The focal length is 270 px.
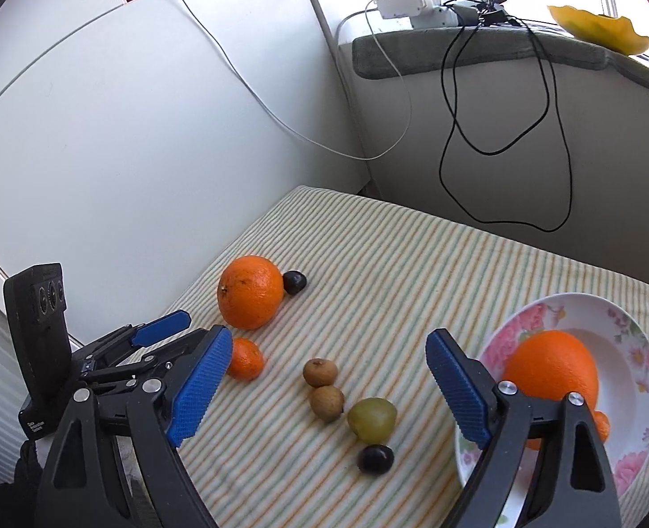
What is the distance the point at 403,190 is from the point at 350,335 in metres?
0.407

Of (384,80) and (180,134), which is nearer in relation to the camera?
(180,134)

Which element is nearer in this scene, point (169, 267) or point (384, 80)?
point (169, 267)

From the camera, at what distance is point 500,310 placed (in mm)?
188

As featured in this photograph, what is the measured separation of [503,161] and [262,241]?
0.392 meters

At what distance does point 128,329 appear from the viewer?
0.654 ft

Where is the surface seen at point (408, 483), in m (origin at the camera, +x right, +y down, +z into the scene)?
(0.054, 0.145, 0.131)

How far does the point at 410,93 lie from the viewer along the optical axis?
368mm

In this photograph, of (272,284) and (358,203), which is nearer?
(272,284)

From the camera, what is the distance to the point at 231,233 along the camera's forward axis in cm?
39.1

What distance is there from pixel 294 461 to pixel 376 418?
7.4 centimetres

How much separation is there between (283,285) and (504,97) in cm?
38.8

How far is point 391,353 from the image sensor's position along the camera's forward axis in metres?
0.203

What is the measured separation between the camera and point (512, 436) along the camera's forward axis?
0.047 meters

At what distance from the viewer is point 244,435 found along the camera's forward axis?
0.619ft

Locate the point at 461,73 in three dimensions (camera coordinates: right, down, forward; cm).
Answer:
(19.6, -27.2, 28.5)

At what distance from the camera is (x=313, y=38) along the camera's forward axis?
1.182 feet
